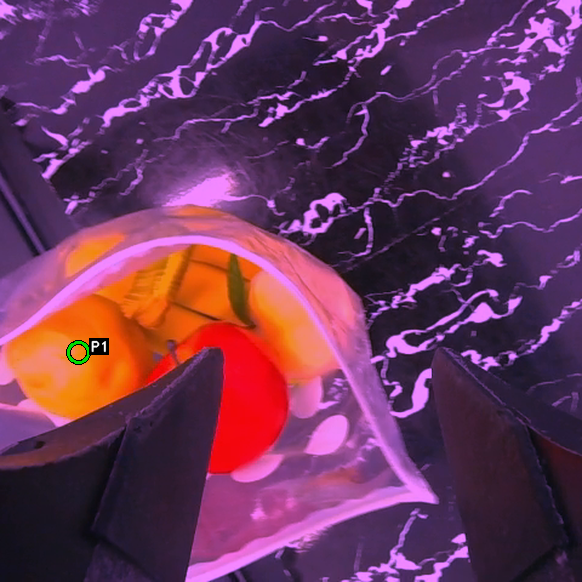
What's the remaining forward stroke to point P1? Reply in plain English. Approx. 4.2cm.
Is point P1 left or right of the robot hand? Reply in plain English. For point P1, it's left.
